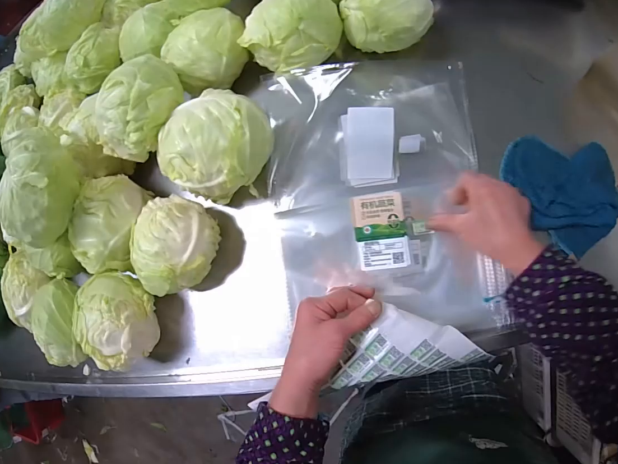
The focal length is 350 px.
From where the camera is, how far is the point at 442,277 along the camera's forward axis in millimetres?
384

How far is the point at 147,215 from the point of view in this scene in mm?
373

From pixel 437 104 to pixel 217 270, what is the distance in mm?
376

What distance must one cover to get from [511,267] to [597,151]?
0.926ft

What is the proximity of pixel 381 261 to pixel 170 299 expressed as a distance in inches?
11.89

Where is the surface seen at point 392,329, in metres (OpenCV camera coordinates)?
(0.085, 0.102, 0.343)

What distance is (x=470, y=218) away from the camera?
338mm

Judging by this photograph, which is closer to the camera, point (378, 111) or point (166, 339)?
point (378, 111)

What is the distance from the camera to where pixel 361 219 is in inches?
15.85

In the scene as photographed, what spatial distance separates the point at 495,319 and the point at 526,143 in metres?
0.252

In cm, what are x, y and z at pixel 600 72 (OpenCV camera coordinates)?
(47.0, -30.0, 38.6)

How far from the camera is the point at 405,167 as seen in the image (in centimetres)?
50.1

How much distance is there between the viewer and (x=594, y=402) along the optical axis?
21.2 centimetres

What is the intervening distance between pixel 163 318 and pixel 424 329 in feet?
1.182

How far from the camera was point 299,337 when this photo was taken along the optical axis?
1.087 ft

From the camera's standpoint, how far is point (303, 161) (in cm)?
43.8

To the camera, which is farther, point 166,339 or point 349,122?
point 166,339

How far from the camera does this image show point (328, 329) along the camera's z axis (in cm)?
32.1

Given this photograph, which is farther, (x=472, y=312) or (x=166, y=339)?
(x=166, y=339)

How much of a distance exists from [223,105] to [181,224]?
137mm

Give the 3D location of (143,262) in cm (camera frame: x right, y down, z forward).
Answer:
(-19.6, 3.0, 36.8)
